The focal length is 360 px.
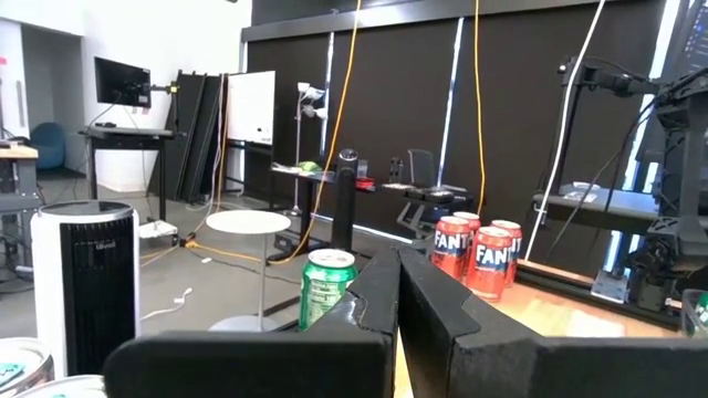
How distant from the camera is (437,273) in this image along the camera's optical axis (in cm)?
8.3

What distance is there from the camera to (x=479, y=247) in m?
0.64

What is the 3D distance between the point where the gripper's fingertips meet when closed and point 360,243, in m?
3.38

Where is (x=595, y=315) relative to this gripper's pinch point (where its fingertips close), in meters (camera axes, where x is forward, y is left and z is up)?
(0.505, -0.404, -0.177)

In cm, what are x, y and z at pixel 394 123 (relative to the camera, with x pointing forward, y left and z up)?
(333.6, -34.5, 73.9)

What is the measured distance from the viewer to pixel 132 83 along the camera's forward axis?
282.2 cm

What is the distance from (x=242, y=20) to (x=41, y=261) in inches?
168.29

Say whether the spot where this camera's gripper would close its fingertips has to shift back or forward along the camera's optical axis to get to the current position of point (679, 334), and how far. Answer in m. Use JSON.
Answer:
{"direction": "forward", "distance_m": 0.454}

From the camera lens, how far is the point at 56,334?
108.9cm

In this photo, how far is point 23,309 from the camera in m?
1.93

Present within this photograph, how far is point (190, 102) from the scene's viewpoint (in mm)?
4291

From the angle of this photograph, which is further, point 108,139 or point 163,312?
point 108,139

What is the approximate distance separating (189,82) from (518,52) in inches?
141.95

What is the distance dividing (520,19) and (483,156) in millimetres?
1046

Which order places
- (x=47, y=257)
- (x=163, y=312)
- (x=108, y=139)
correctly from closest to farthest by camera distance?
(x=47, y=257)
(x=163, y=312)
(x=108, y=139)

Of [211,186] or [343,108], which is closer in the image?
[343,108]

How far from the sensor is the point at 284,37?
4051mm

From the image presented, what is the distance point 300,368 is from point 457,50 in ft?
10.78

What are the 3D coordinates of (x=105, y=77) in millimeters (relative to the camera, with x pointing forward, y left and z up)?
(2652, 1886, 935)

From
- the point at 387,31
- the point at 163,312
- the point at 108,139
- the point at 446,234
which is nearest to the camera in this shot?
the point at 446,234

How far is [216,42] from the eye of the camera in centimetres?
441.2

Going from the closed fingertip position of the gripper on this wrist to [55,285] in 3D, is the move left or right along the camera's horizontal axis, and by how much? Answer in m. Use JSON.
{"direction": "left", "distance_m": 0.926}

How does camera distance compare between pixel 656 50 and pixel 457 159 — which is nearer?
pixel 656 50

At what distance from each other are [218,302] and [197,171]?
2.63 m

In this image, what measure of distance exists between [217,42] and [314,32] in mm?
1448

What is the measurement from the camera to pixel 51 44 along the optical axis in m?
4.41

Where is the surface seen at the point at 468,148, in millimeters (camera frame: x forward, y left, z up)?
(2955, -919, 446)
